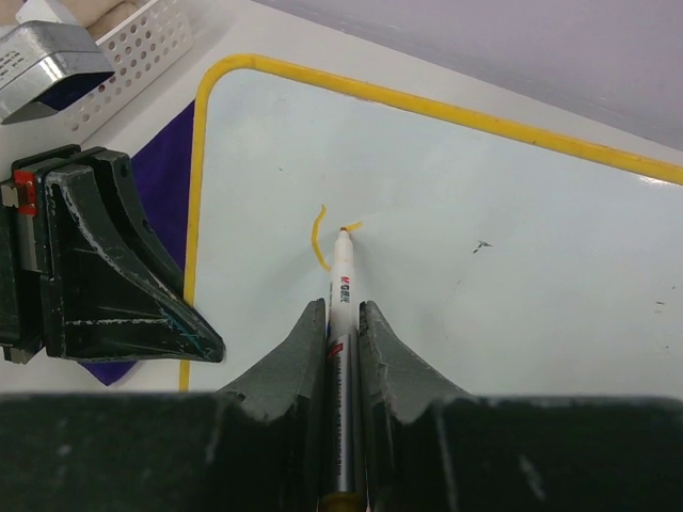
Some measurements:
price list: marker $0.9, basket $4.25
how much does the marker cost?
$0.9
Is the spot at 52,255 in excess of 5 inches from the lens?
Yes.
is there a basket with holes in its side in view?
yes, at the top left
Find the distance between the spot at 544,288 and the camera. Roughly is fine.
7 inches.
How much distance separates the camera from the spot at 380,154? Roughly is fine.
7 inches.
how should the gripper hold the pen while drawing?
firmly, pressing the tip down lightly
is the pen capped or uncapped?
uncapped
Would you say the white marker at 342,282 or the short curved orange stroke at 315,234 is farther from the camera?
The short curved orange stroke.
